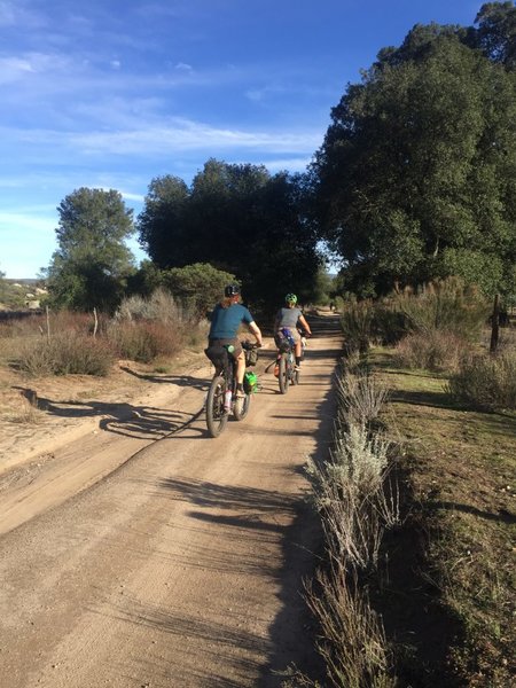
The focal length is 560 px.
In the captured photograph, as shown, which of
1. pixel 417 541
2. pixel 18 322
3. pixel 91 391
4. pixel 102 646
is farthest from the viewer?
pixel 18 322

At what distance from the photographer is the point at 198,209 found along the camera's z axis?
36.6 metres

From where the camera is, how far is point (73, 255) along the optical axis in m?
54.3

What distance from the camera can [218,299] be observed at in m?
25.7

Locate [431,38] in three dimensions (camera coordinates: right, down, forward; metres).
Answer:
(9.65, -16.97, 31.25)

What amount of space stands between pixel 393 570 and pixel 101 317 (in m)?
17.2

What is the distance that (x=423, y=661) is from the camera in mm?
2898

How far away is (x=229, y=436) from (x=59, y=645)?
478cm

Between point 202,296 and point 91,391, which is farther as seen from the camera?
point 202,296

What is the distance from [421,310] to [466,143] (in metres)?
11.0

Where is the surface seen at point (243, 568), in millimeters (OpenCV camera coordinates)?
(-107, 1677, 4211)

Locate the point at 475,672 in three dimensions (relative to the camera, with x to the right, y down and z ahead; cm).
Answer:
(103, 155, 266)

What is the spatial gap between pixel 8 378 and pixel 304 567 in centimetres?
945

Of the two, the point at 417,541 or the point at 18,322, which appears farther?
the point at 18,322

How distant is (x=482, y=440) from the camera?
264 inches

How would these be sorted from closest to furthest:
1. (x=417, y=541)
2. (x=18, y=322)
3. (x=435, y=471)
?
(x=417, y=541)
(x=435, y=471)
(x=18, y=322)

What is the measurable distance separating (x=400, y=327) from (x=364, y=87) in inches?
599

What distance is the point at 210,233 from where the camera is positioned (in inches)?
1421

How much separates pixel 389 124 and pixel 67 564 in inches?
965

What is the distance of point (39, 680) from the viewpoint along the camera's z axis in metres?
3.04

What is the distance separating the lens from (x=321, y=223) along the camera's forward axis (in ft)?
103

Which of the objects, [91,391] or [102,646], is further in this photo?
[91,391]

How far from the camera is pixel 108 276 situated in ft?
140
